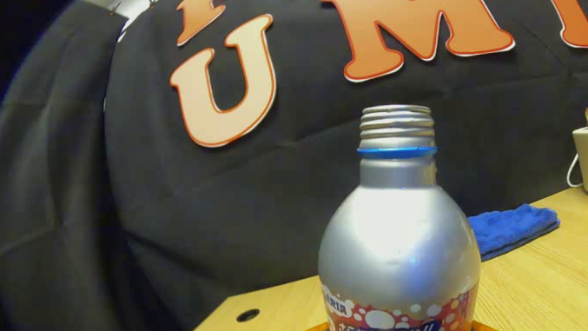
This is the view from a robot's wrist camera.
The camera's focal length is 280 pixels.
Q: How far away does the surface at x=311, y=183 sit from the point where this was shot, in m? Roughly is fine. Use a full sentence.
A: The estimated depth of the surface at x=311, y=183 from the camera is 0.54 metres.
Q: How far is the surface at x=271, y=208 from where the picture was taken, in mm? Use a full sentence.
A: The depth of the surface at x=271, y=208 is 570 millimetres.
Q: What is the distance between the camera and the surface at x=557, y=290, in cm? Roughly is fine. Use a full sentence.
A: The estimated depth of the surface at x=557, y=290 from the camera is 16 centimetres.
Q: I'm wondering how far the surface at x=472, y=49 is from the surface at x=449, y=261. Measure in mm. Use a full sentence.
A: The Euclidean distance from the surface at x=449, y=261 to the surface at x=472, y=49 measures 516 millimetres.
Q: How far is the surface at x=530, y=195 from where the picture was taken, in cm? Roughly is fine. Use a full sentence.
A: The z-distance from the camera to the surface at x=530, y=195 is 42 centimetres.
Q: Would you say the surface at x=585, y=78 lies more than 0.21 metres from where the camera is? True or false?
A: True.
